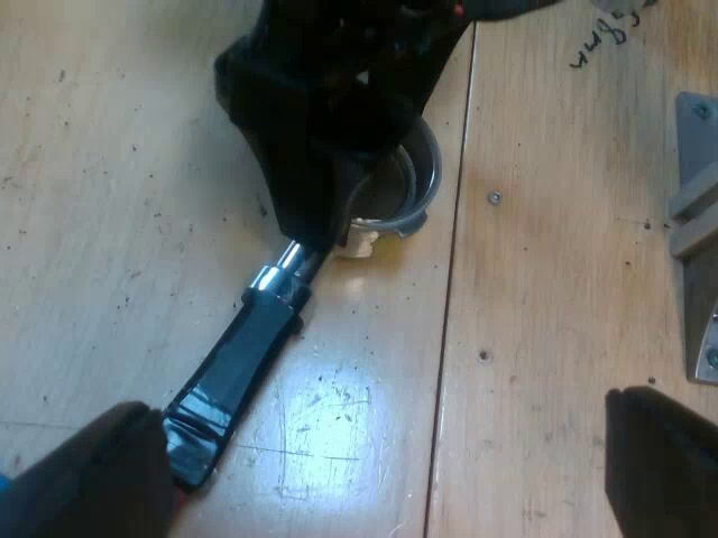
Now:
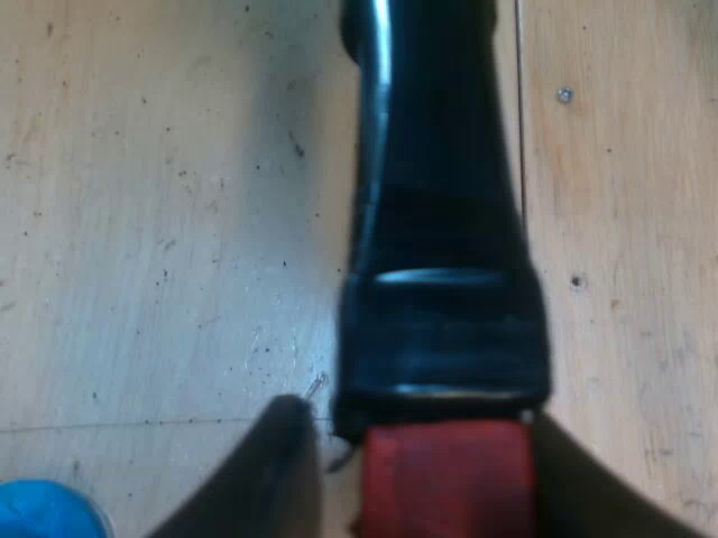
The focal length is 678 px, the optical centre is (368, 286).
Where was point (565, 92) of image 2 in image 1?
[496, 196]
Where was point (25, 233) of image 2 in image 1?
[8, 247]
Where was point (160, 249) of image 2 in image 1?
[127, 277]
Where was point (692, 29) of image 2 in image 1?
[610, 158]
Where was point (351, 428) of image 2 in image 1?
moved
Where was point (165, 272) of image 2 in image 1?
[127, 298]
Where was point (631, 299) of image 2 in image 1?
[527, 377]
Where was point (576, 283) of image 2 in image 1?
[483, 356]
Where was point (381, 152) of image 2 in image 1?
moved
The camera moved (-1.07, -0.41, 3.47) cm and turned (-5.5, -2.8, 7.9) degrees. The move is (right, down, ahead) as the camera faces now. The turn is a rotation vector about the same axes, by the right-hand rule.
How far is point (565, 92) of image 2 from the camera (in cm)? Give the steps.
Match in image 1: (496, 196)
Lens distortion: small
With the camera's turn undone = (496, 196) rotated by (5.5, 2.8, -7.9) degrees = (515, 108)
Disparity in x = 515 - 565 = -50 px
Pixels from centre = 515 - 368 = 147 px
Depth = (focal length × move right - pixels from centre × move ahead) / disparity = (678 × (-1.07) - 147 × 3.47) / (-50) = (-725.46 - 510.09) / (-50) = -1235.55 / (-50) = 24.7 cm
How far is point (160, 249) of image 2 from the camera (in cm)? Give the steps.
Match in image 1: (127, 277)
Lens distortion: small
With the camera's turn undone = (127, 277) rotated by (5.5, 2.8, -7.9) degrees = (159, 243)
Disparity in y = 243 - 249 = -6 px, too small to triangulate
Estimated depth ≈ 23.5 cm
